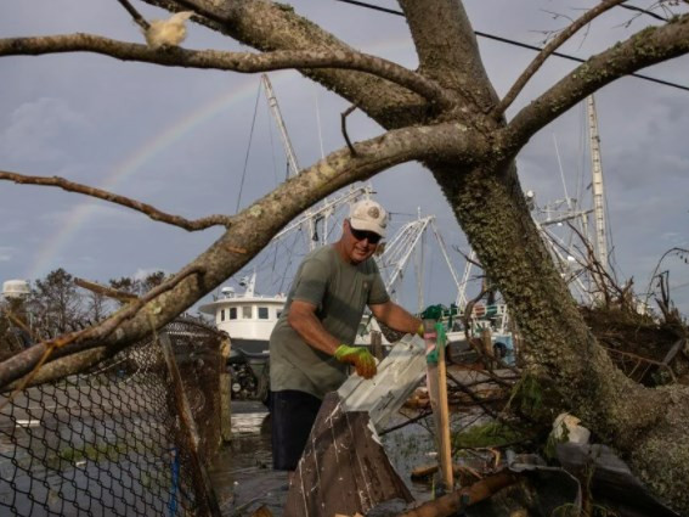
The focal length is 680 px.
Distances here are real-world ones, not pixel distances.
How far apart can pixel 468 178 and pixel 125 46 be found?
192 cm

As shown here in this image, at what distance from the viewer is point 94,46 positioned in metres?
1.99

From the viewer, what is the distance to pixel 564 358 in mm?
3657

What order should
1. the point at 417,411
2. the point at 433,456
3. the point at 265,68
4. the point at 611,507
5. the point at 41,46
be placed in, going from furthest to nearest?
the point at 417,411 > the point at 433,456 > the point at 611,507 > the point at 265,68 > the point at 41,46

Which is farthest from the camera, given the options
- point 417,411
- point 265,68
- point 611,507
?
point 417,411

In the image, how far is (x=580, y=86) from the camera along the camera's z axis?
2902 mm

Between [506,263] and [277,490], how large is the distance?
3.29m

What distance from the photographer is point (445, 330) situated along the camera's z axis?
3.83 meters

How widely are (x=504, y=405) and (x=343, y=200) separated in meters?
26.3

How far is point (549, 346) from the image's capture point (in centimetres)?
367

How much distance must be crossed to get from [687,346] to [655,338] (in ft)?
1.81

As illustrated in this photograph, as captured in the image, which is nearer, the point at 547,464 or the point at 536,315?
the point at 536,315

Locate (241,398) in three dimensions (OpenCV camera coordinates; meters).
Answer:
(-2.52, 3.41, 16.64)

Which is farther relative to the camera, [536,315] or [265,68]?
[536,315]

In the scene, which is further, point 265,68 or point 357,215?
point 357,215

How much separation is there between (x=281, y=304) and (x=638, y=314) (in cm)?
2529

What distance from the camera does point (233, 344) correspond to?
20.6 meters

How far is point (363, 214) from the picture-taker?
4.11 m

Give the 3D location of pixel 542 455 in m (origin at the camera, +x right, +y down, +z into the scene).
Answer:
(1.38, 1.37, 4.71)

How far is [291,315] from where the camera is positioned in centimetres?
391

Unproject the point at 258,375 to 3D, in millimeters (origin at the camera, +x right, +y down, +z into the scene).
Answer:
(-1913, 2589, 15150)

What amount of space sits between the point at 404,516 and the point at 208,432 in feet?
11.7

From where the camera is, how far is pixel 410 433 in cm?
958
